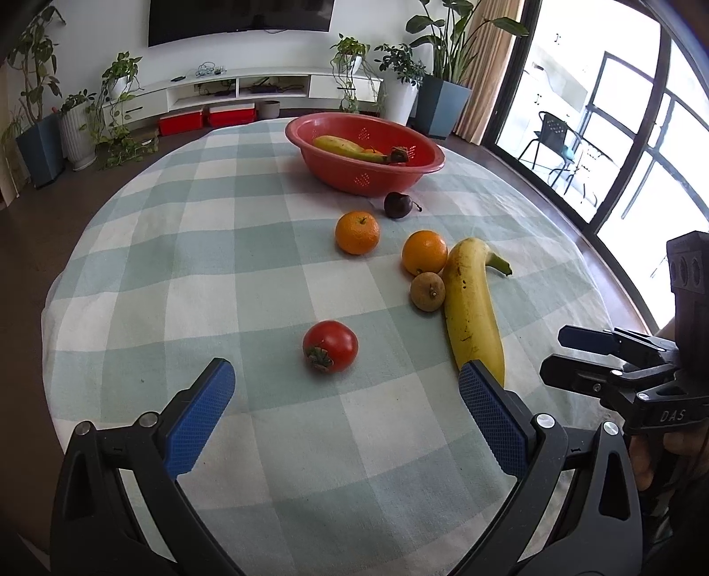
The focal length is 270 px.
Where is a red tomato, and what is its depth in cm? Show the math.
Location: (331, 347)
Endpoints: (305, 334), (354, 358)
Span in pixels = √((354 − 305)² + (358 − 334)²) = 55 px
Actual span ≈ 3.3 cm
Depth = focal length × actual span / span in pixels = 270 × 3.3 / 55 = 16.2 cm
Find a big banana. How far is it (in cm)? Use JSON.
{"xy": [471, 322], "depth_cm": 17.8}
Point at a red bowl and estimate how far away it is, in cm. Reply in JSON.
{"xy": [355, 177], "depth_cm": 27.6}
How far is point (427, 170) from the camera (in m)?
0.268
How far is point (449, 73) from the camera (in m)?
1.621
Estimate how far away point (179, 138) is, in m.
1.446
